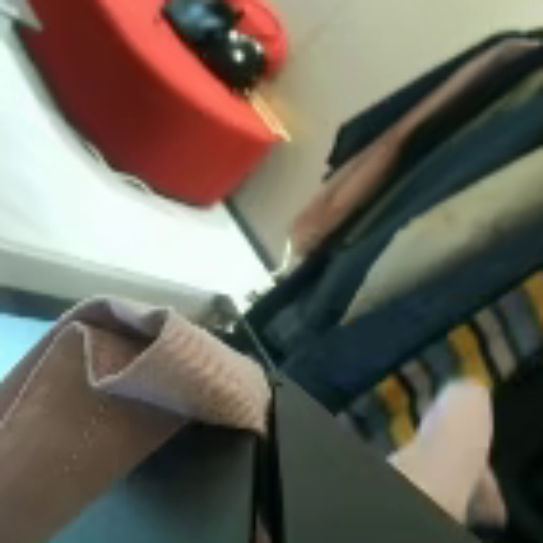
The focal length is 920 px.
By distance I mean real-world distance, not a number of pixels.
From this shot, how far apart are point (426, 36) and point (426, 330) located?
1.029m

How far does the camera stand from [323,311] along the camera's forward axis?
4.446 ft

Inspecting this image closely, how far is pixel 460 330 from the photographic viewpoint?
1.235 m

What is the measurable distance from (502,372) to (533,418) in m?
0.068

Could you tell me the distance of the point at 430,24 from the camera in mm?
2060

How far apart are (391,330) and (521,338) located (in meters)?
0.169

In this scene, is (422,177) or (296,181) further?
(296,181)

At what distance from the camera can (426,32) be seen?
2.061 m

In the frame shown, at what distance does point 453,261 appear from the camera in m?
1.246

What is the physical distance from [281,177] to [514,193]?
1042 mm

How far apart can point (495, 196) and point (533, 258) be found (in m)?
0.099

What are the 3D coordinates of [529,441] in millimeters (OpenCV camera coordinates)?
(330, 218, 1194)

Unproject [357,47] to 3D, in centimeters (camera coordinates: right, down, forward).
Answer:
(20.3, -52.8, 216.4)

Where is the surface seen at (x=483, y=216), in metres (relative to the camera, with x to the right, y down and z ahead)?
(0.282, -0.074, 1.233)

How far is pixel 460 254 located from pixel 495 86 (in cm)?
26.8

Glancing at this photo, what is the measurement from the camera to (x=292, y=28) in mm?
2285

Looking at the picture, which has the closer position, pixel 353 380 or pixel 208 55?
pixel 353 380

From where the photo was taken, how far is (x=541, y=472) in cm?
119.0

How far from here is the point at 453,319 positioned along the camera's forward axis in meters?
1.233

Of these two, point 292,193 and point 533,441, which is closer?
point 533,441

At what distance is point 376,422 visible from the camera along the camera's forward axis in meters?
1.270
